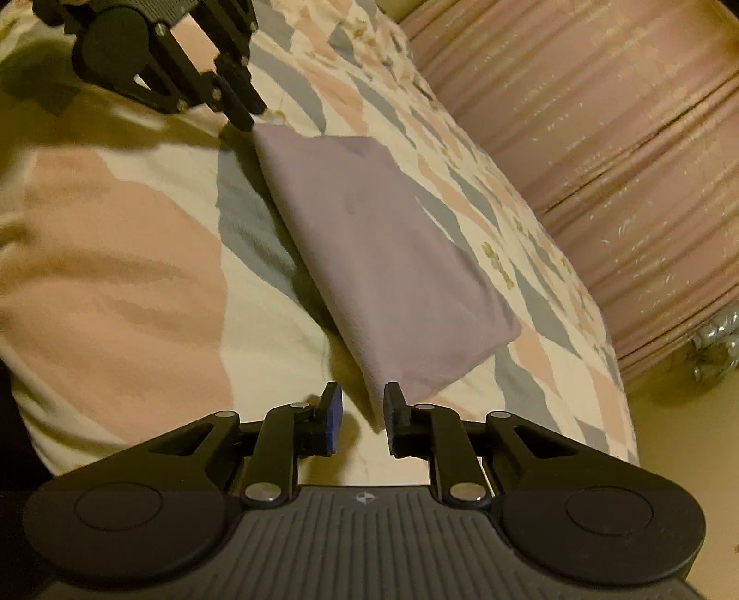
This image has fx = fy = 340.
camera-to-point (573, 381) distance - 1.6 ft
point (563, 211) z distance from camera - 5.7 ft
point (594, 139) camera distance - 4.9 ft
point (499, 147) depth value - 5.9 ft
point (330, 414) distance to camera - 0.3 ft
